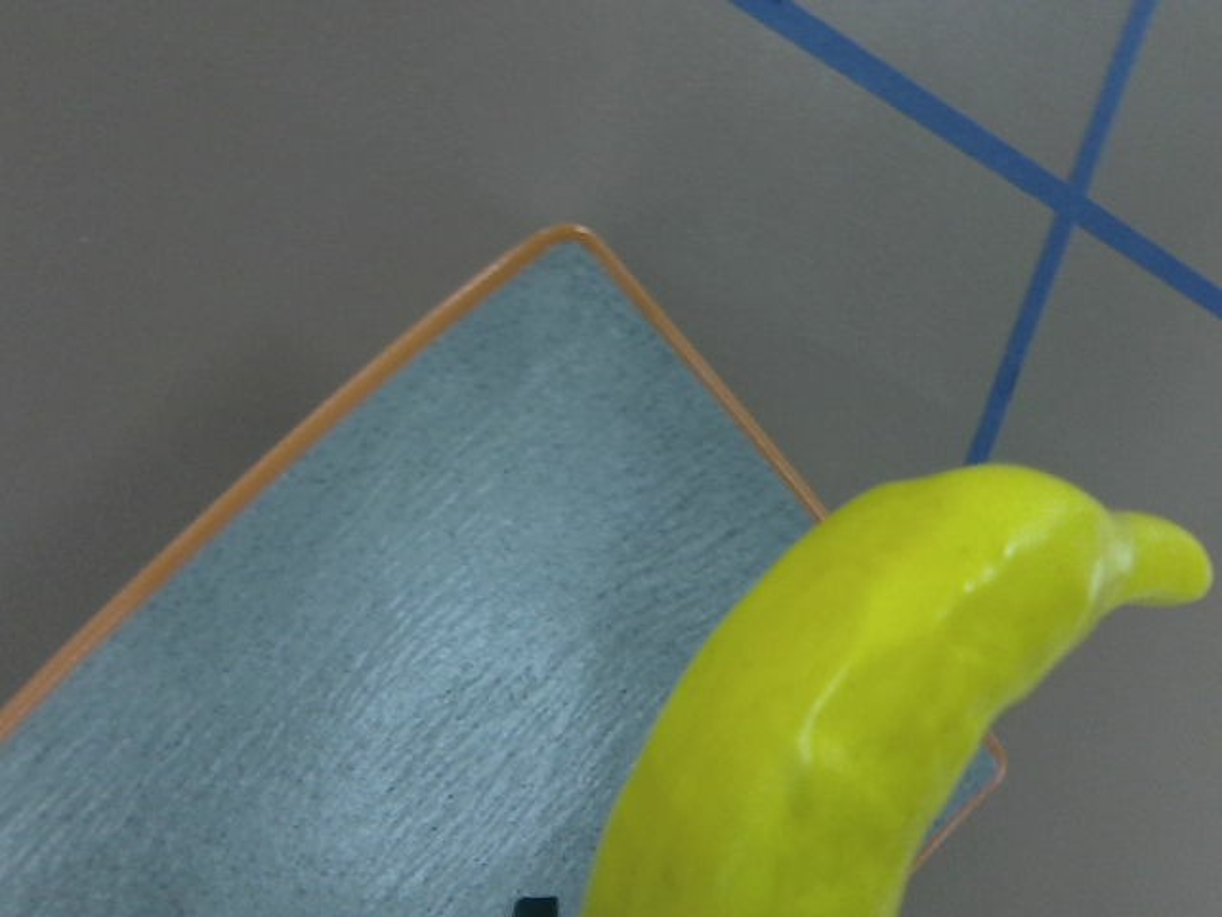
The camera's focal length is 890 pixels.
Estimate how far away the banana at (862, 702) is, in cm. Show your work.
Physical size ≈ 5.3 cm
Opposite edges: (749, 592), (952, 788)
Size in the image = √((952 - 749)² + (788 - 592)²) = 282 px
Depth = focal length · physical size / size in the image = 890 · 5.3 / 282 = 16.7 cm
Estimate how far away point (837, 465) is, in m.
0.299
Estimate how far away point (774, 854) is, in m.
0.148
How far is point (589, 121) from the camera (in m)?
0.244
